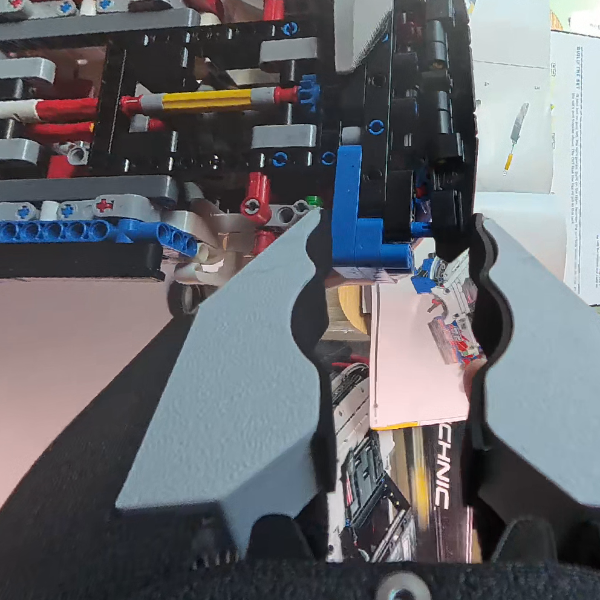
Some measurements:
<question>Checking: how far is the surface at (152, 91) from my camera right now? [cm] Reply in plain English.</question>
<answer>Along the camera's viewing axis, the surface at (152, 91) is 17cm out.</answer>
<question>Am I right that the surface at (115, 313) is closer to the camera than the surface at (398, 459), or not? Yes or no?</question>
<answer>Yes</answer>
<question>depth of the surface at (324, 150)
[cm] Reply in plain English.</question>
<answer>The surface at (324, 150) is at a depth of 15cm.</answer>
